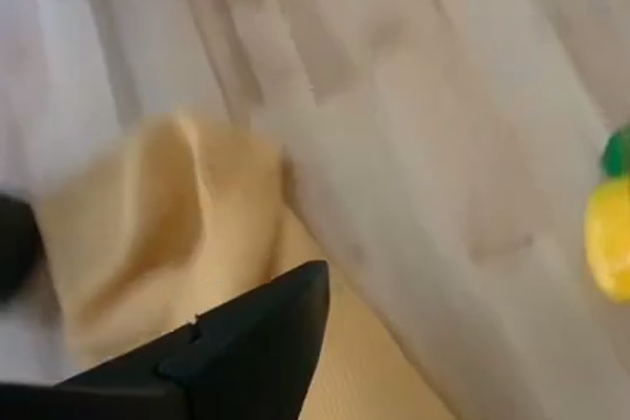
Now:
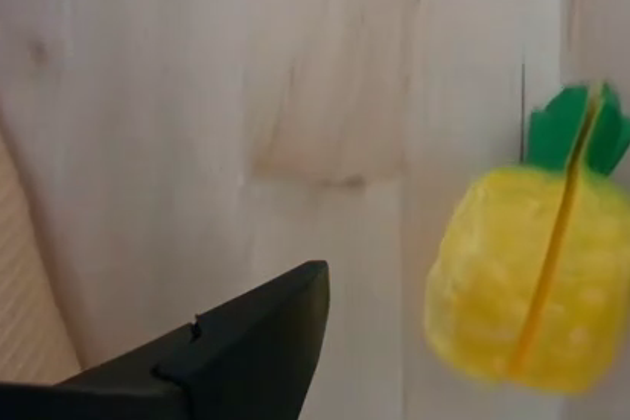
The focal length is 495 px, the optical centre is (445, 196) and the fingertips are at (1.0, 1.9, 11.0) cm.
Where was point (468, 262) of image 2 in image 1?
[599, 237]
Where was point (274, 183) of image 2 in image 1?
[488, 261]
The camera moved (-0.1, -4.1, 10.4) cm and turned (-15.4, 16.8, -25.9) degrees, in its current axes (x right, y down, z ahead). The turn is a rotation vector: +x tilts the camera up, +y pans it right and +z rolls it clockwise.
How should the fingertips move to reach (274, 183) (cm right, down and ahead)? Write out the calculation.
In image 1: (488, 261)
Lens distortion: small
Corrected for the turn = (488, 261) rotated by (15.4, -16.8, 25.9) degrees = (342, 110)
Parallax in y = 110 - 183 = -73 px
Pixels from centre = 110 - 196 = -86 px
Depth = (focal length * move down - pixels from centre * move ahead) / parallax = (495 * (-4.1) - (-86) * 10.4) / (-73) = (-2029.5 - (-894.4)) / (-73) = -1135.1 / (-73) = 15.5 cm
Right of the camera = (x - centre x) * depth / focal length = (274 - 445) * 15.5 / 495 = -5.4 cm
Down from the camera = (y - centre y) * depth / focal length = (183 - 196) * 15.5 / 495 = -0.4 cm
From the fingertips = (right, down, depth) - fingertips = (-5.4, -0.4, 15.5) - (1.0, 1.9, 11.0) = (-6.4, -2.3, 4.5) cm
Would the fingertips close on that exact spot? no
